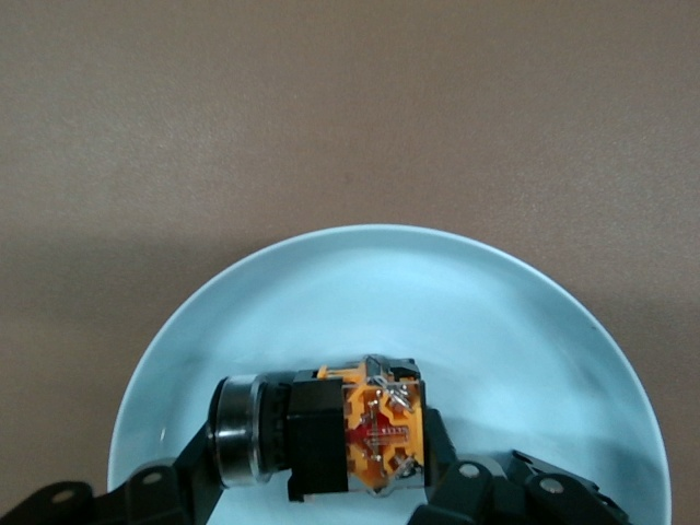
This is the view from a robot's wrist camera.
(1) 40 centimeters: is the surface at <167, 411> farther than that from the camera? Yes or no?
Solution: No
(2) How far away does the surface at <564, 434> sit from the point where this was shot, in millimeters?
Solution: Close to 148 millimeters.
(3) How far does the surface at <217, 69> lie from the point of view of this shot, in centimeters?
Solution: I'd estimate 15.7 centimeters.
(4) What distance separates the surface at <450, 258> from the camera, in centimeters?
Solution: Looks like 14.5 centimeters.
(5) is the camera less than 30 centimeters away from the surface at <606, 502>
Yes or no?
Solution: Yes
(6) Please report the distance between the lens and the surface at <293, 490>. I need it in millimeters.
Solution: Roughly 127 millimeters.
